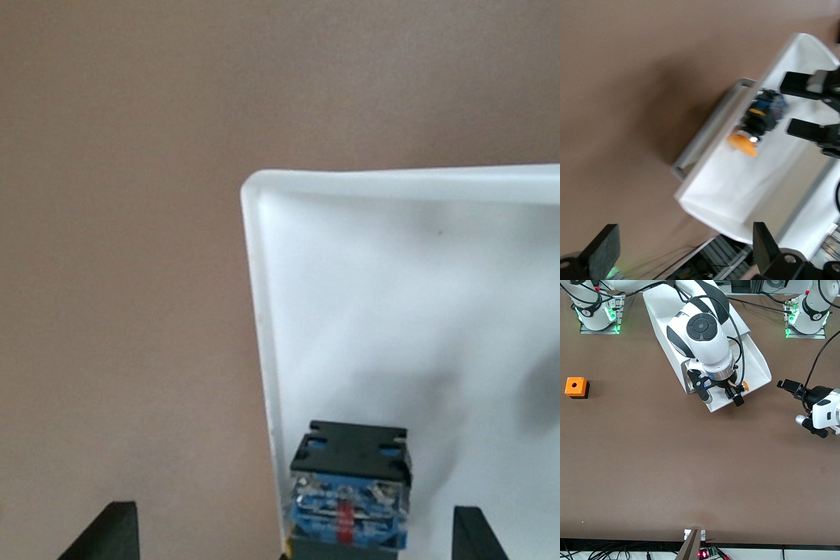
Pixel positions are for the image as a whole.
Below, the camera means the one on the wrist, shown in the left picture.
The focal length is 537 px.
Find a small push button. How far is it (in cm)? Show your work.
Position in the image: (347, 509)
Endpoints: (287, 536), (405, 543)
Size in pixels = √((405 - 287)² + (543 - 536)²) = 118 px
Real size ≈ 3.7 cm
Distance = focal length · real size / size in pixels = 537 · 3.7 / 118 = 16.8 cm
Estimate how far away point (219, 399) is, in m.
0.435
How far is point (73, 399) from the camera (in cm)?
45.7
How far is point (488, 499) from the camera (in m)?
0.203
